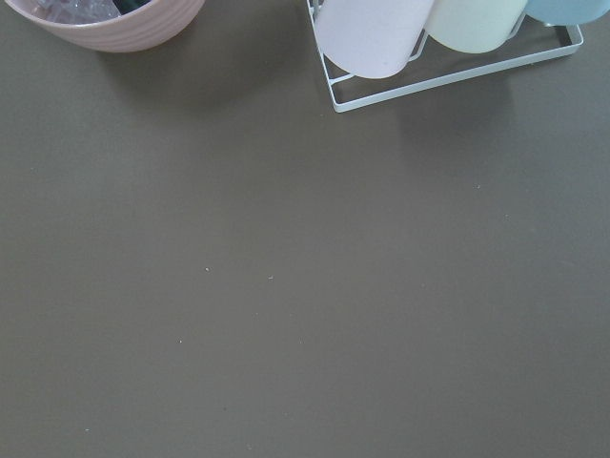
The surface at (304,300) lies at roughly 382 millimeters from the camera.
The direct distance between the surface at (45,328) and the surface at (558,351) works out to 439 millimeters.
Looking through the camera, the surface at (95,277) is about 401 millimeters away.
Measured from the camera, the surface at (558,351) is 356 millimeters away.
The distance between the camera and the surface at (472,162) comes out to 391 millimeters.
